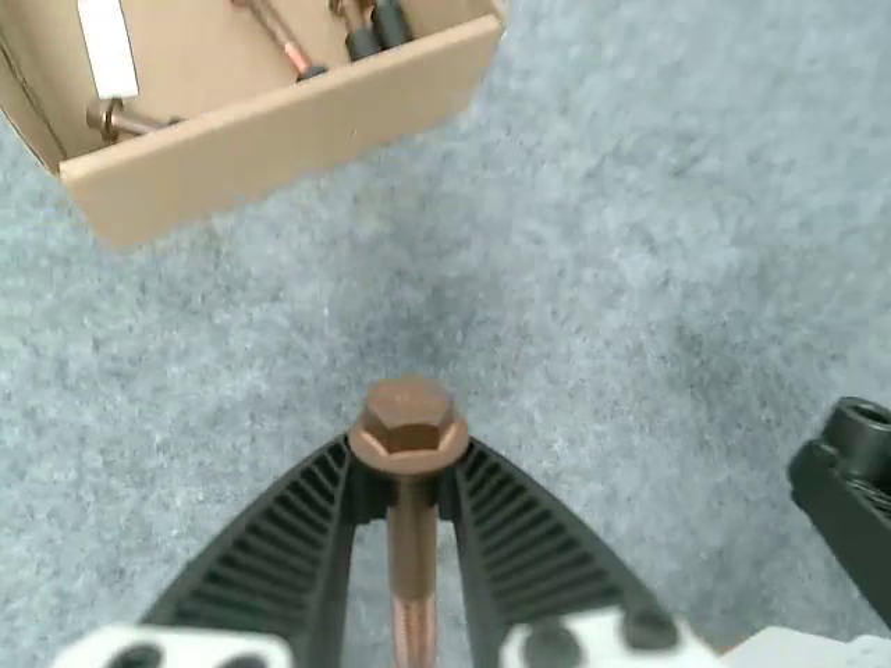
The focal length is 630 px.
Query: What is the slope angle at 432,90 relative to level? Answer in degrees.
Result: 89 deg
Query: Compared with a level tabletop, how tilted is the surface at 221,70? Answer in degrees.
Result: 0 deg
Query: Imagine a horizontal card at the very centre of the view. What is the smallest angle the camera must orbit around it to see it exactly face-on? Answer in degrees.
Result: 20 deg
